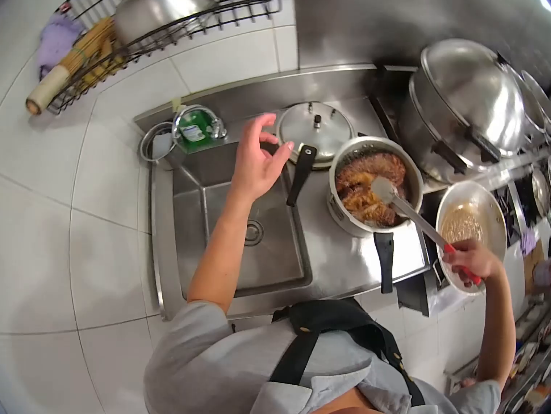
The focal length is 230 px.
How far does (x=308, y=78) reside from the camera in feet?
2.409

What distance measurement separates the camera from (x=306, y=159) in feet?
2.217

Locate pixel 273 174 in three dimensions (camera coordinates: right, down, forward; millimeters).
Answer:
(-3, -48, 327)

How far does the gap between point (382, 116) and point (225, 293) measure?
774mm

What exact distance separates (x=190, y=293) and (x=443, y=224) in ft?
2.718

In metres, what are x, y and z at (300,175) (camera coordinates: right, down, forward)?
(0.078, -0.094, 0.679)

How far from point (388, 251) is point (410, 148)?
1.267 ft

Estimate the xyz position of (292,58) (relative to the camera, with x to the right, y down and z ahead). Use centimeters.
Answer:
(5.5, -45.7, 58.1)

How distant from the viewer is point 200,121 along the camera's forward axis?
2.170 ft

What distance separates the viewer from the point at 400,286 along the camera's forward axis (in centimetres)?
86.7

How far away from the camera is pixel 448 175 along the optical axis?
620 mm

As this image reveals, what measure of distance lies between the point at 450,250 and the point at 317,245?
0.380 metres

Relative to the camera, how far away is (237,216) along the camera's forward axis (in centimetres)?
33.7

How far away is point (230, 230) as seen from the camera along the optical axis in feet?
1.124

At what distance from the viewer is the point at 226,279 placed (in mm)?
367

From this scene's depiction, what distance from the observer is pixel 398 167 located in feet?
1.731
